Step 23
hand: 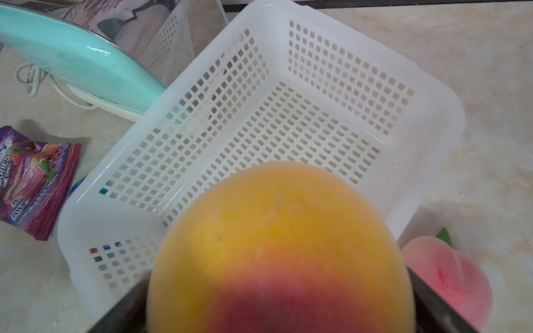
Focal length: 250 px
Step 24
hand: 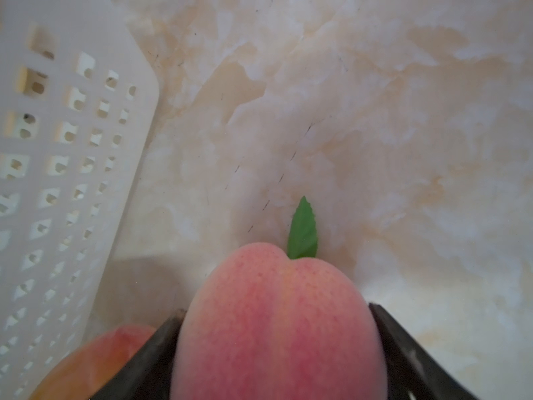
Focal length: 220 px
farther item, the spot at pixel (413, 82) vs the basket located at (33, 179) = the spot at pixel (413, 82)
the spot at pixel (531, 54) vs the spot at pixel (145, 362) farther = the spot at pixel (531, 54)
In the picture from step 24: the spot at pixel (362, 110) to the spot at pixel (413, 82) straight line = 2.9 centimetres
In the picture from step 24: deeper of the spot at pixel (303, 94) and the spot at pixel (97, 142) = the spot at pixel (303, 94)
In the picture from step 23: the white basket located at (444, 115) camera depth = 22.2 centimetres
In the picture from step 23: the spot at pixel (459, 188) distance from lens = 29.6 centimetres
